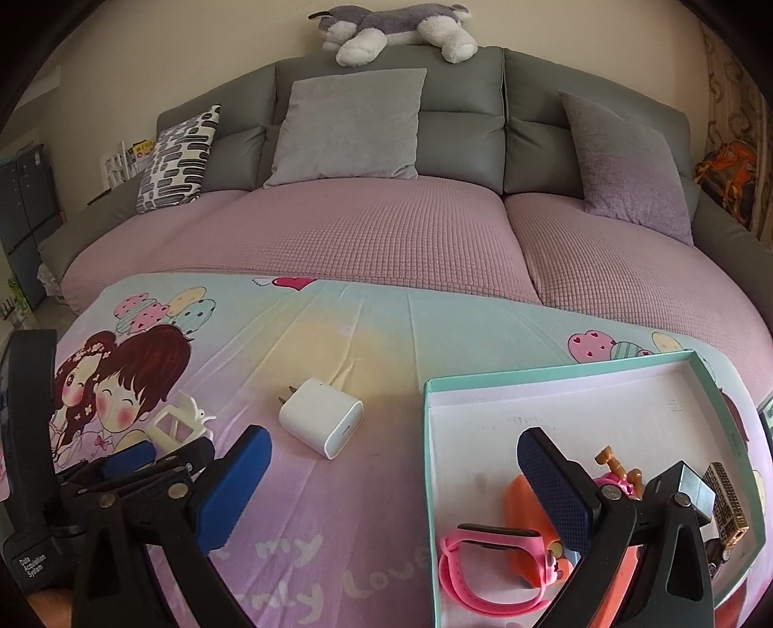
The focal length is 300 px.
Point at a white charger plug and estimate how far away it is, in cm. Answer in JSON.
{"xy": [321, 418], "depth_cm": 17.8}
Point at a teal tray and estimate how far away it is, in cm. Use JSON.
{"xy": [428, 463], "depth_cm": 15.0}
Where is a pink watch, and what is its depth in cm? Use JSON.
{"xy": [488, 569], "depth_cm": 12.3}
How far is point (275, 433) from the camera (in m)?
0.193
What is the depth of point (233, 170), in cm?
80.4
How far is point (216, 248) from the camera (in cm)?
43.5
